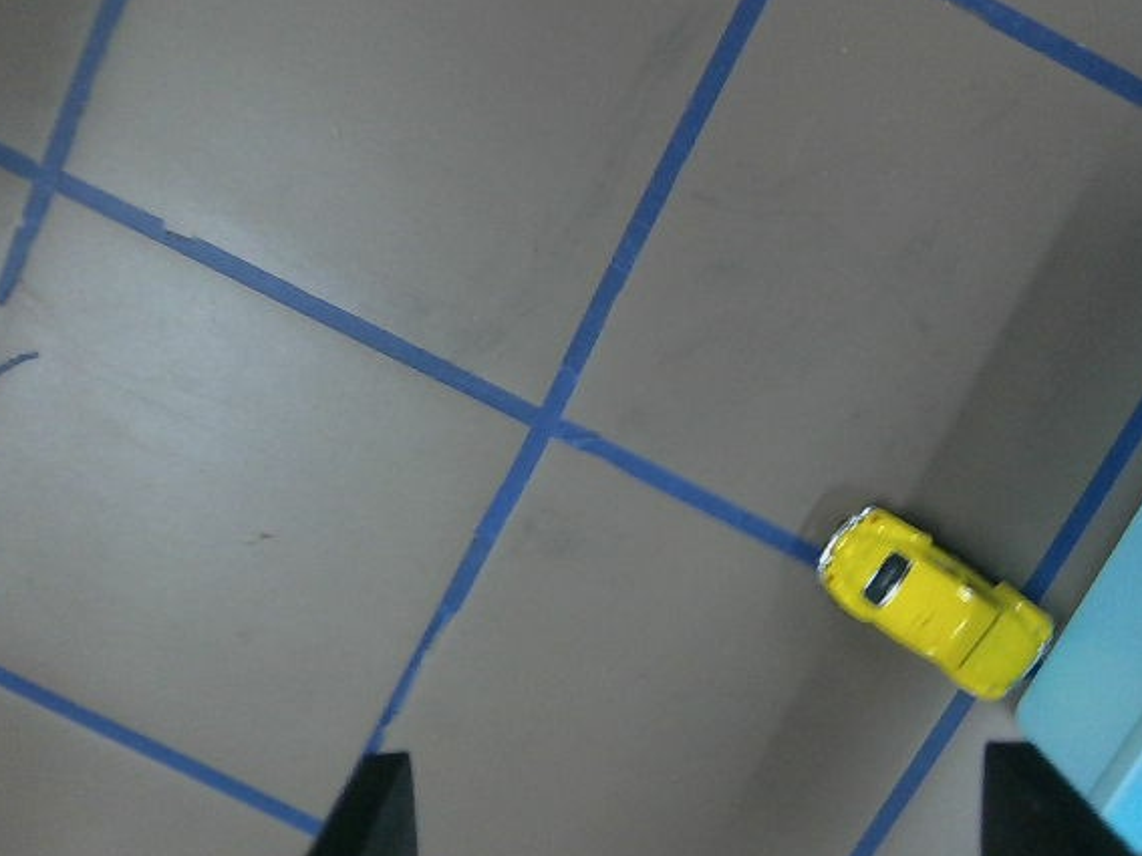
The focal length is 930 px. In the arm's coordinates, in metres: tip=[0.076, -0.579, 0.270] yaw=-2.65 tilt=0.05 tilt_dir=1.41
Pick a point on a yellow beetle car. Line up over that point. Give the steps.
Yellow beetle car: pixel (973, 625)
Going straight down, the gripper lands at: (669, 474)
Offset right in the picture ~ 0.132 m
Offset up in the picture ~ -0.063 m
Picture right, in the arm's axes = (cos(yaw), sin(yaw)) = (cos(-2.65), sin(-2.65)) = (-0.882, -0.472)
Picture up, in the arm's axes = (-sin(yaw), cos(yaw)) = (0.472, -0.882)
Move = offset right * picture right + offset up * picture up = 0.132 * (-0.882, -0.472) + (-0.063) * (0.472, -0.882) = (-0.146, -0.007) m
Target = tip + move = (0.076, -0.579) + (-0.146, -0.007) = (-0.070, -0.586) m
Distance to move = sqrt((-0.146)**2 + (-0.007)**2) = 0.146 m
Lined up already (within 0.02 m)? 0.146 >= 0.02, so no
